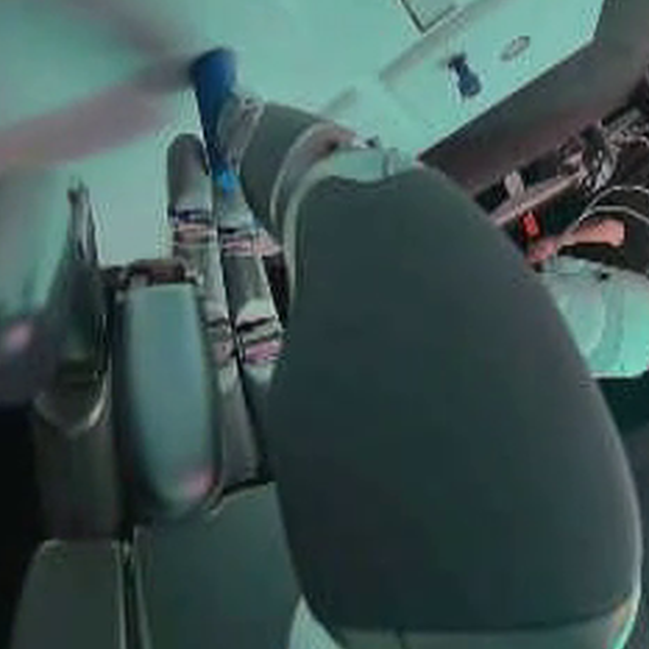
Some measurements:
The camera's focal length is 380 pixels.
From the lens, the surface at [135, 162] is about 16.5 centimetres away.
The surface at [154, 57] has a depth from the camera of 11.4 centimetres.
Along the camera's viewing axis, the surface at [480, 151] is 41.1 centimetres out.
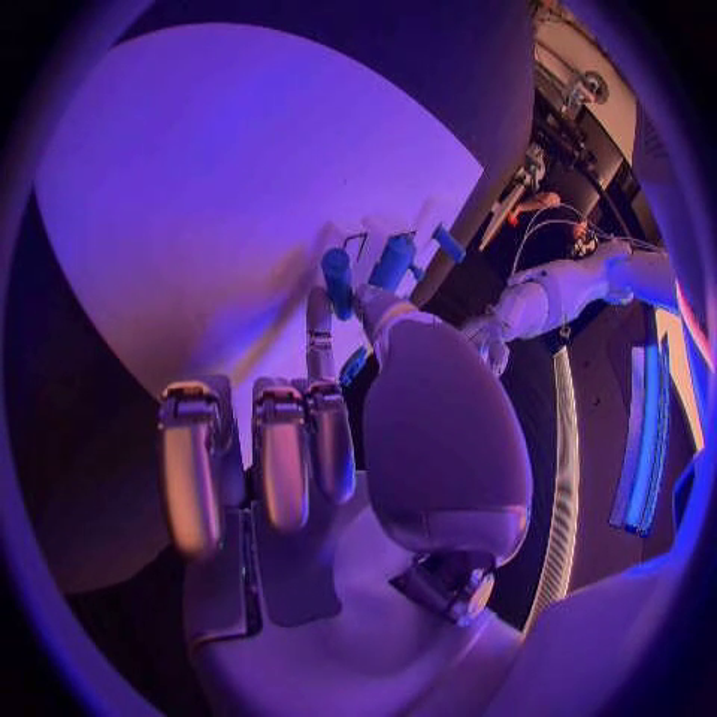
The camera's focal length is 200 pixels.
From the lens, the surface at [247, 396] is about 15.7 centimetres away.
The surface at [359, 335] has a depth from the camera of 29.7 centimetres.
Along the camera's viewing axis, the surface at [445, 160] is 13.5 centimetres out.
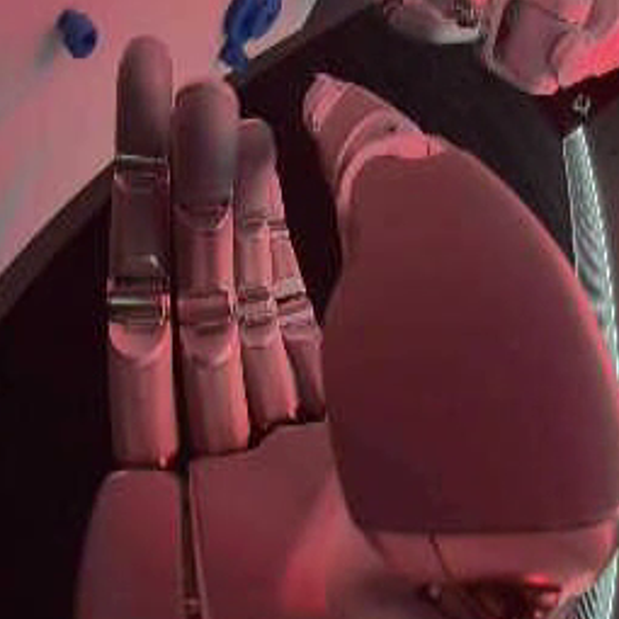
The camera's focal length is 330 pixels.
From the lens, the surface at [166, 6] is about 14.6 centimetres away.
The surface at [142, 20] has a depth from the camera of 13.9 centimetres.
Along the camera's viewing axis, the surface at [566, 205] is 186.4 centimetres out.
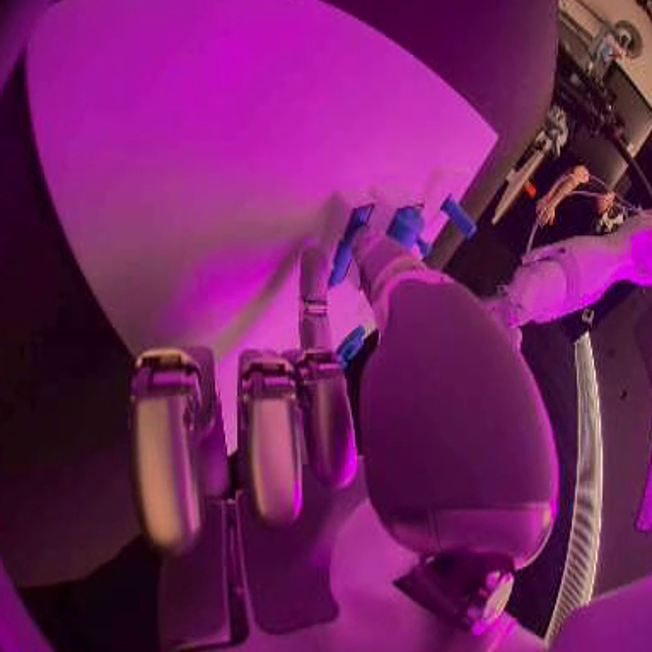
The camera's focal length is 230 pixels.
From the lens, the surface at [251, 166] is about 7.7 centimetres away.
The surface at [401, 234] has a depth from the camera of 14.0 centimetres.
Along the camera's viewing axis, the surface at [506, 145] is 27.1 centimetres out.
